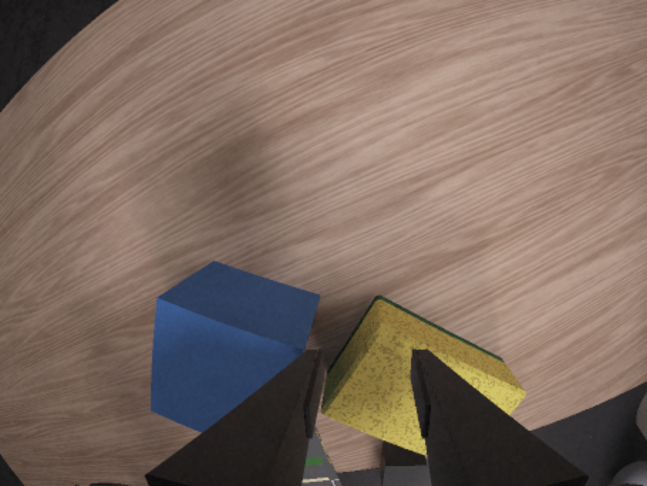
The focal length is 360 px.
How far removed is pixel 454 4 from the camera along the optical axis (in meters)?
0.15

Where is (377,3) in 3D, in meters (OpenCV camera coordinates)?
(0.025, -0.123, 0.156)

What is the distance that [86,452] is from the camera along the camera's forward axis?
0.24 metres

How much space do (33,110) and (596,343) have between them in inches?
16.25

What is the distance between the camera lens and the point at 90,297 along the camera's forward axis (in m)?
0.21

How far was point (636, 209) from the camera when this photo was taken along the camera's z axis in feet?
0.52

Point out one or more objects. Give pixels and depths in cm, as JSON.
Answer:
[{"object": "sponge", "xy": [384, 371], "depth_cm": 15.1}, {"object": "block", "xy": [223, 341], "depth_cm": 13.2}]

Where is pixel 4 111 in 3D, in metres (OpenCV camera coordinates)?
(-0.250, -0.095, 0.190)

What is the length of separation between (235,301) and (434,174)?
112 mm

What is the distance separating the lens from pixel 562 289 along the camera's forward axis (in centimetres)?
17.4

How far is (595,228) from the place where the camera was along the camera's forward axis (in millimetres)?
165

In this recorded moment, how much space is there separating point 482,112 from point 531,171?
4.0cm

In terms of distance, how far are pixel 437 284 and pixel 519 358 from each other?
7.4cm

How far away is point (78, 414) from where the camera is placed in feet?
0.77

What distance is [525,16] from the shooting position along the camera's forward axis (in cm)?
14.7
